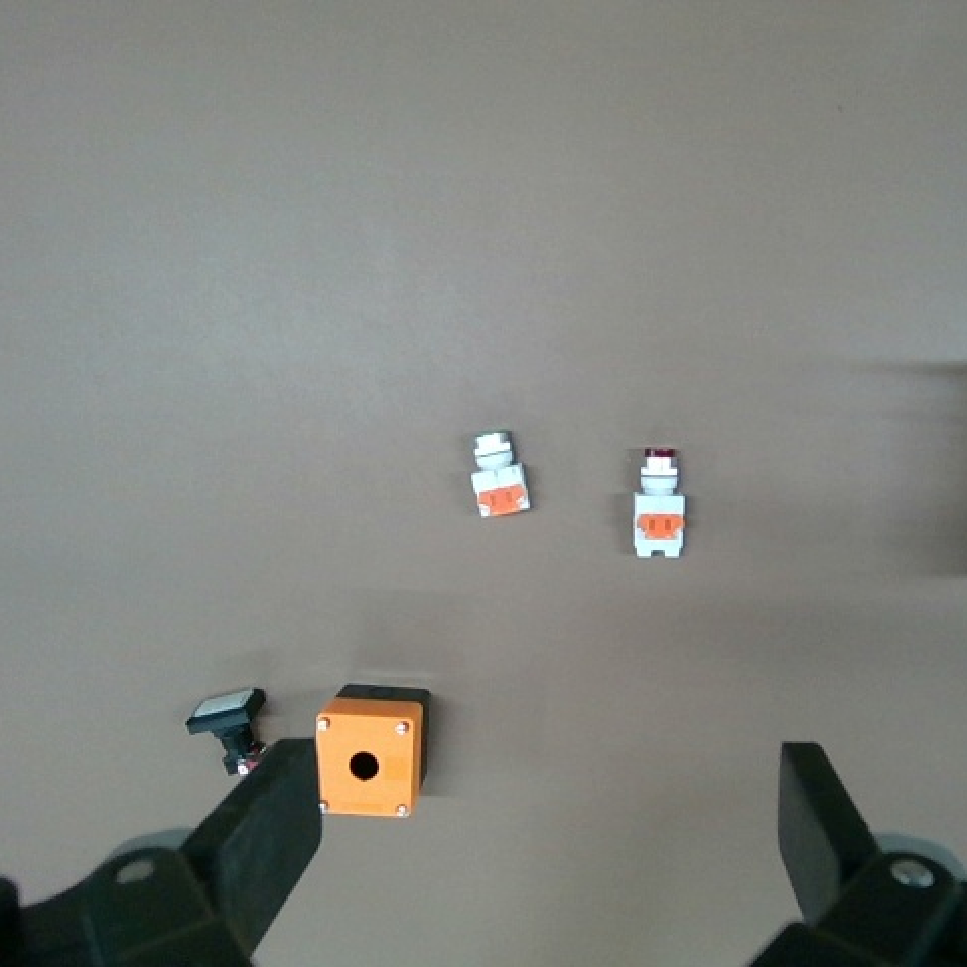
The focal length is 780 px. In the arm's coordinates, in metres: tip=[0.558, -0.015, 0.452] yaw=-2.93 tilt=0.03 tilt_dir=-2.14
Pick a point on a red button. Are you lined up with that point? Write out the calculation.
Red button: pixel (659, 504)
Where the gripper would land: (574, 533)
Offset right in the picture ≈ 0.065 m
Offset up in the picture ≈ 0.024 m
Picture right, in the arm's axes = (cos(yaw), sin(yaw)) = (cos(-2.93), sin(-2.93)) = (-0.978, -0.210)
Picture up, in the arm's axes = (-sin(yaw), cos(yaw)) = (0.210, -0.978)
Move = offset right * picture right + offset up * picture up = 0.065 * (-0.978, -0.210) + 0.024 * (0.210, -0.978) = (-0.059, -0.037) m
Goal = tip + move = (0.558, -0.015) + (-0.059, -0.037) = (0.499, -0.052) m
Length of the move = sqrt((-0.059)^2 + (-0.037)^2) = 0.070 m
Lined up (within 0.02 m)? 0.070 >= 0.02, so no
